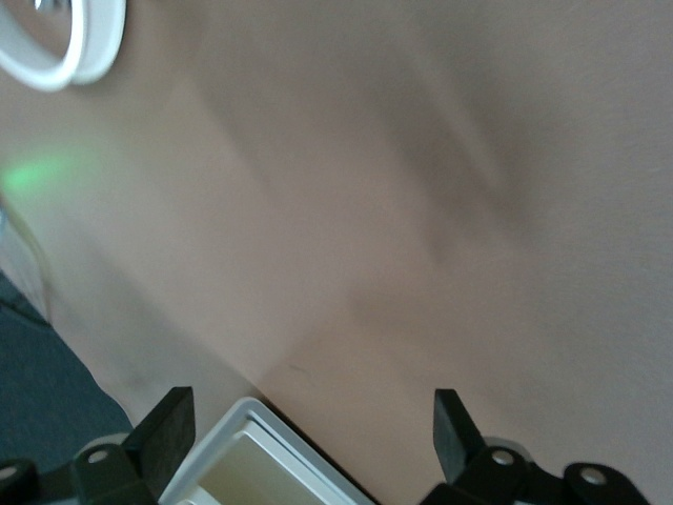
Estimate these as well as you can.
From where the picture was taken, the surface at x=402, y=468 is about 320 mm away.
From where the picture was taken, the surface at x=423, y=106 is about 167 mm away.
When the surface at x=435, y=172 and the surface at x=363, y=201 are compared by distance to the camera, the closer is the surface at x=435, y=172.
